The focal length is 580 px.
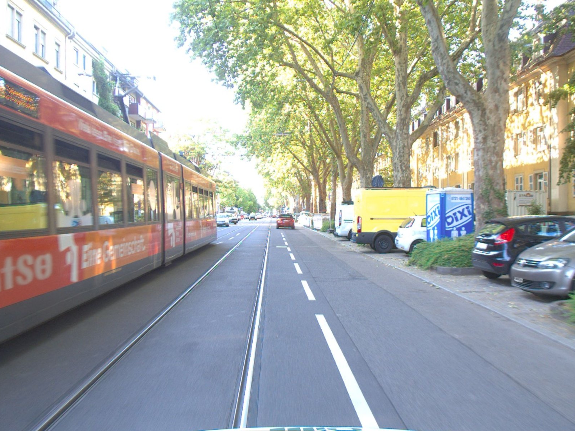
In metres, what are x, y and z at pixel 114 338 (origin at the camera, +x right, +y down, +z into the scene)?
(-2.19, 1.49, 7.37)

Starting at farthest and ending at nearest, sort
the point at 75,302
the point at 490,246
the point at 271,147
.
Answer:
the point at 271,147
the point at 490,246
the point at 75,302

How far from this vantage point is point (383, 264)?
18387mm

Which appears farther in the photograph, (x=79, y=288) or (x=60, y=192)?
(x=79, y=288)

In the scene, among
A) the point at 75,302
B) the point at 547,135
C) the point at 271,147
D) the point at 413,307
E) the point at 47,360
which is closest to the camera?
the point at 47,360

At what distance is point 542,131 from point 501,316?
31471 mm

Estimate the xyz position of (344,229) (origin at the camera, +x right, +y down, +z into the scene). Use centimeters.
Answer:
(321, 77, 3286)

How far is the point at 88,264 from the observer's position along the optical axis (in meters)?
8.27

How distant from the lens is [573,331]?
25.7 ft

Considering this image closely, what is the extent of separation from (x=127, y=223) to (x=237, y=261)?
854 cm

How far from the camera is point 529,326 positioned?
8490mm

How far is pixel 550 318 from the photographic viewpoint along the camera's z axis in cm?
874

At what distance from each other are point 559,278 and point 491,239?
291 centimetres

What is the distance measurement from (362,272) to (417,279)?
5.96 feet

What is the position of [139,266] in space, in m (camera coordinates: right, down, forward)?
(-2.94, 0.96, 11.50)

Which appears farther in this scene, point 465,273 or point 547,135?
point 547,135

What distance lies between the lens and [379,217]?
23.2 m

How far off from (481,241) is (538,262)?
2.92m

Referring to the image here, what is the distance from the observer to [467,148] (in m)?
51.6

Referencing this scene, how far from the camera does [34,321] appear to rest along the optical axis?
6505 mm

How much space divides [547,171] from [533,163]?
7.12 feet

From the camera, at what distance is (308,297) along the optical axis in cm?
1065

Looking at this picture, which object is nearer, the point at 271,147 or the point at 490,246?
the point at 490,246
